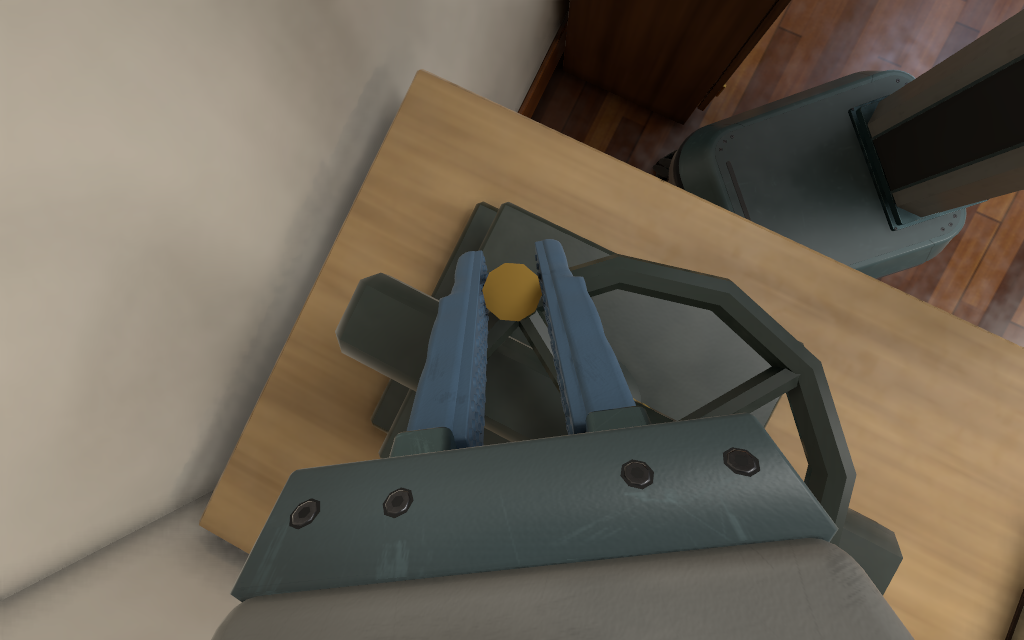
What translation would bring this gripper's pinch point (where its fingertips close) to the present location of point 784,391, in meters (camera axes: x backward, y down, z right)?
(-0.011, 0.060, 0.130)

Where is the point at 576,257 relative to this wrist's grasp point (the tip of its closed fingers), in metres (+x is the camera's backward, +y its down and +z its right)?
(-0.168, -0.031, 0.058)

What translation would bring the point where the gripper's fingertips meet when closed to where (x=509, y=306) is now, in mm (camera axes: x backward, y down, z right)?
(30, 21, -1)

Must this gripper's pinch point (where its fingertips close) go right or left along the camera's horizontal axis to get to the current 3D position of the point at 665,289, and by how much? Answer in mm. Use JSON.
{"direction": "right", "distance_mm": 75}

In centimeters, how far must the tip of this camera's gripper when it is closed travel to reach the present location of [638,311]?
20.0

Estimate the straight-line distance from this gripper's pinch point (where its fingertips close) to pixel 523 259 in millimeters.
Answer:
174

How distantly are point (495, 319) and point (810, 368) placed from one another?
149mm

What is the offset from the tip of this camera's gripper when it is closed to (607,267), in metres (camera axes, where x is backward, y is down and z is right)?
(-0.014, 0.000, 0.047)

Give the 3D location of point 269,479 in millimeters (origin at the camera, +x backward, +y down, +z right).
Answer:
(-445, 191, -291)

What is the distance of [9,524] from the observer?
302 millimetres

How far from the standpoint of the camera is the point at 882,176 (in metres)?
0.801

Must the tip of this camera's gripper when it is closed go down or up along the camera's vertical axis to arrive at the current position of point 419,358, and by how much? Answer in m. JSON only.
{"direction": "down", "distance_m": 0.050}

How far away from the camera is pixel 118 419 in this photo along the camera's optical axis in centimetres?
34.7

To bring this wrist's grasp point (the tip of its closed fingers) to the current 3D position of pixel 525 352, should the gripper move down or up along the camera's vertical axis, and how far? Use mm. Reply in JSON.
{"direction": "down", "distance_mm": 46}

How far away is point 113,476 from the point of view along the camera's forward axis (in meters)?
0.371

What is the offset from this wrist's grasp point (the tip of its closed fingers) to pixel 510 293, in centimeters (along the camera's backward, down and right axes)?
(3.0, 1.6, 0.0)

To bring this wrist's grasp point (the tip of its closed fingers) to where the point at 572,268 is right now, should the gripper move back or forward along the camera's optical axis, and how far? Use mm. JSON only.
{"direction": "forward", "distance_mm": 20}

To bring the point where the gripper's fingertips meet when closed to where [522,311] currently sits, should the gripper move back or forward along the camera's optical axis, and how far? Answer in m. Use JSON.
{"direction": "back", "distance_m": 0.030}
